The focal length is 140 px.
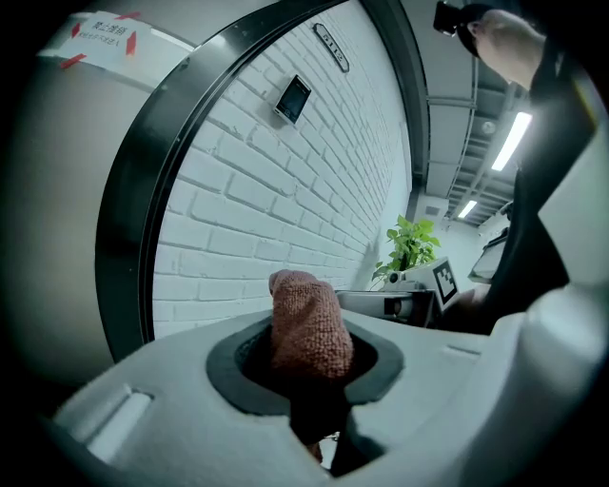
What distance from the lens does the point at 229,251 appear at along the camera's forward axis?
317 millimetres

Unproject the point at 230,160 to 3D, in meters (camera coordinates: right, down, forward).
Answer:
(-0.158, -0.173, 0.260)

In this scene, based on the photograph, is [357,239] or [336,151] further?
[357,239]

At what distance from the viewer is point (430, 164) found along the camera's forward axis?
189.0cm

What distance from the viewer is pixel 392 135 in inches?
40.75

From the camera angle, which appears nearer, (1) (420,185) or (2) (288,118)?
(2) (288,118)

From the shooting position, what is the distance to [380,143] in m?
0.83

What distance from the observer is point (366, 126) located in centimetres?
64.5

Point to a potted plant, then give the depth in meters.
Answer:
(411, 248), 1.125 meters

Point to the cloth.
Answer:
(310,324)

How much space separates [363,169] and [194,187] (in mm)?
787

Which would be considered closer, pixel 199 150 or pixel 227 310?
pixel 199 150

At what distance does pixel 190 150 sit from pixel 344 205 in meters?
0.62

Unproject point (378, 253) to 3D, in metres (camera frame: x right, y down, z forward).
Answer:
(0.790, 0.127, 1.449)

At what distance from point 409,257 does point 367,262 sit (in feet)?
1.33

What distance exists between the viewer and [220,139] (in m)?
0.23

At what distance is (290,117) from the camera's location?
0.29 meters

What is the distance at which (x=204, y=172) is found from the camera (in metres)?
0.23

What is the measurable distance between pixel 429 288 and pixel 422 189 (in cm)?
397.3
